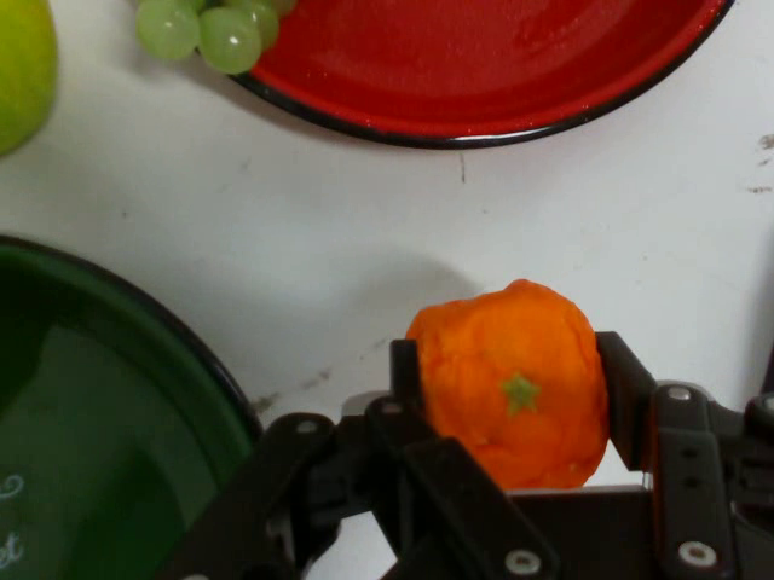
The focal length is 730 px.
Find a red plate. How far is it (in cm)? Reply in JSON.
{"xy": [423, 73], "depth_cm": 26.5}
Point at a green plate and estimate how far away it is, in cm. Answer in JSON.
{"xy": [127, 425], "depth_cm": 23.7}
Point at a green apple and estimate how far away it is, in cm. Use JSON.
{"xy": [28, 39], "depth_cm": 21.2}
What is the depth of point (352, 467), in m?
0.14
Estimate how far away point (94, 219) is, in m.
0.25
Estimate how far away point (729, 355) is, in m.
0.28
